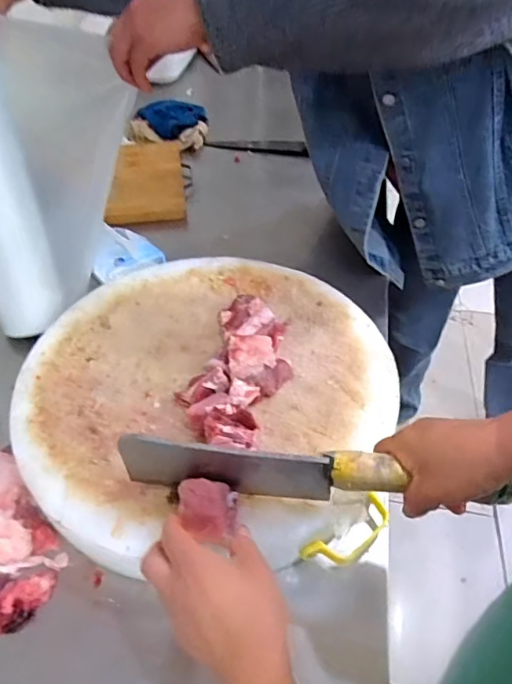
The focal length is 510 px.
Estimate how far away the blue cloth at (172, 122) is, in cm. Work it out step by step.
Opposite edges: (132, 118), (207, 132)
True size ~ 18.6 cm
Size in pixels = sqrt((207 - 132)**2 + (132 - 118)**2) = 76 px
Distance = focal length * true size / size in pixels = 510 * 18.6 / 76 = 124.8 cm
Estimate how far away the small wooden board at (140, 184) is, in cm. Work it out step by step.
Opposite edges: (145, 142), (145, 224)
True size ~ 17.4 cm
Size in pixels = 224 - 142 = 82 px
Distance = focal length * true size / size in pixels = 510 * 17.4 / 82 = 108.2 cm
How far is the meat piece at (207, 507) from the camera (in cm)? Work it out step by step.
Opposite edges: (206, 479), (206, 542)
True size ~ 6.0 cm
Size in pixels = 542 - 479 = 63 px
Distance = focal length * true size / size in pixels = 510 * 6.0 / 63 = 48.6 cm
